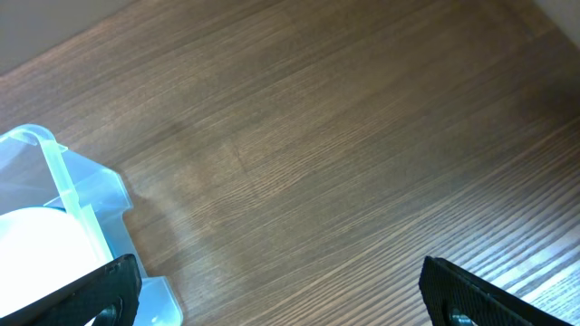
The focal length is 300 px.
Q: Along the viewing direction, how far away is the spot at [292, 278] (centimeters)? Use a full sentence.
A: Looking through the camera, the spot at [292, 278] is about 36.8cm away.
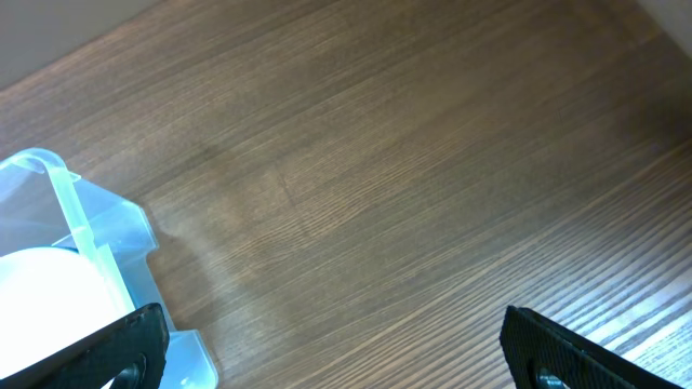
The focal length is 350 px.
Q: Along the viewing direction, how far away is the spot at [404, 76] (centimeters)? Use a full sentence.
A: Looking through the camera, the spot at [404, 76] is about 42.6cm away.
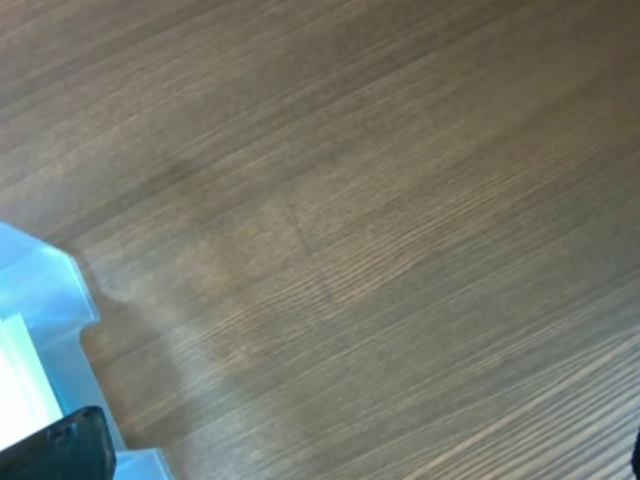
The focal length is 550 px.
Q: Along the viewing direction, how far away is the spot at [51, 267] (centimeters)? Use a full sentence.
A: Looking through the camera, the spot at [51, 267] is about 39.2cm away.
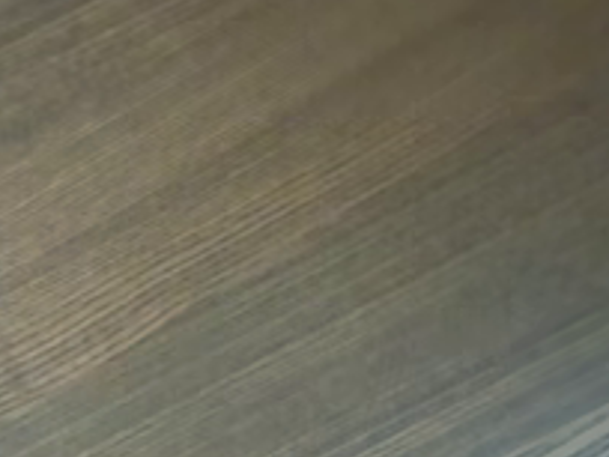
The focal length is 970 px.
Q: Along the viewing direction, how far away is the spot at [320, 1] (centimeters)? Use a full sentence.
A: Looking through the camera, the spot at [320, 1] is about 43.2cm away.
